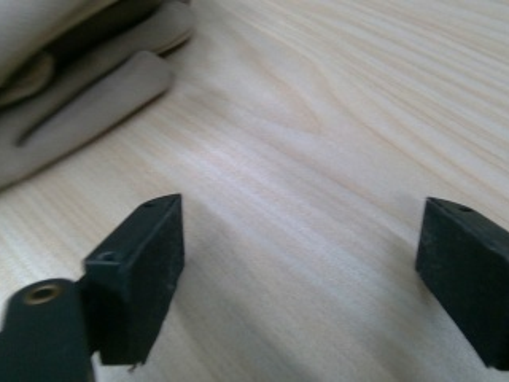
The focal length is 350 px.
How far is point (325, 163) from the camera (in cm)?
12.4
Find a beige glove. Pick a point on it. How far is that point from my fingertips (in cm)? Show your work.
Where the fingertips would meet: at (294, 210), depth ≈ 11.2 cm
Beige glove: at (8, 144), depth ≈ 11.7 cm
Ahead = object depth − fingertip depth = 11.7 − 11.2 = 0.5 cm
Right of the fingertips ≈ -9.7 cm
Down from the fingertips ≈ -2.3 cm
Total distance = √(ahead² + right² + down²) = √(0.5² + (-9.7)² + (-2.3)²) = 10.0 cm
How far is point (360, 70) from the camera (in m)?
0.14
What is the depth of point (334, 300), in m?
0.10
